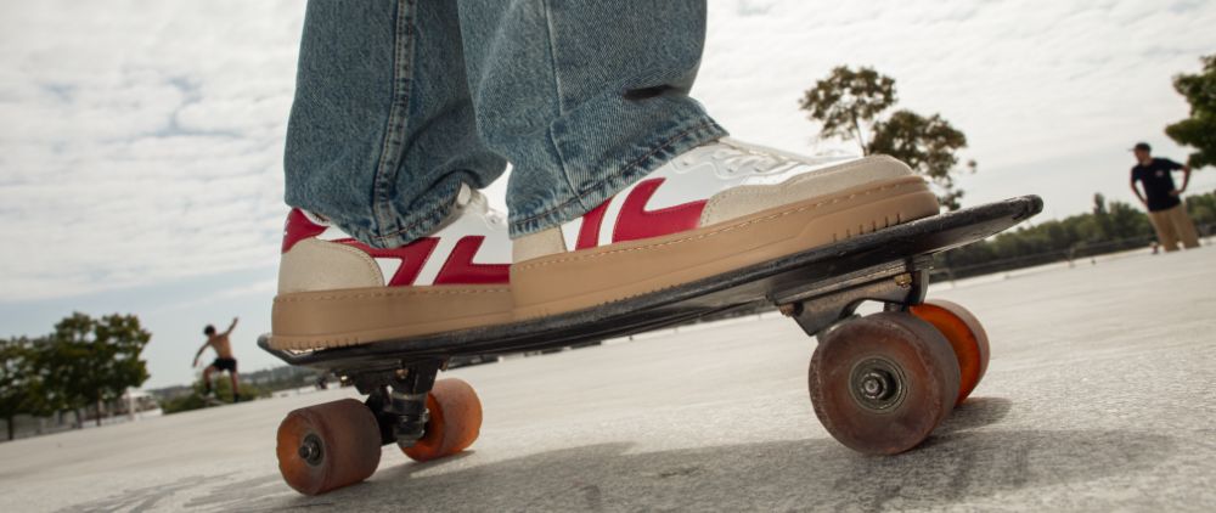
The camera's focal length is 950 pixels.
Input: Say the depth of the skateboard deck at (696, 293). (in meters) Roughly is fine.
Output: Its depth is about 0.60 meters.
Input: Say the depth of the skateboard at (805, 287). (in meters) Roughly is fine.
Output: Its depth is about 0.60 meters.
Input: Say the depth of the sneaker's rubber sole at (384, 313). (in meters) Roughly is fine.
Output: Its depth is about 0.77 meters.
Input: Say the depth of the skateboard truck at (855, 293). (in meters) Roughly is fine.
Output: Its depth is about 0.59 meters.
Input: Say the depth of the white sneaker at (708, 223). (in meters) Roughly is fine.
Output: Its depth is about 0.61 meters.
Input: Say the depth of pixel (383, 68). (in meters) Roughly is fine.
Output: Its depth is about 0.78 meters.
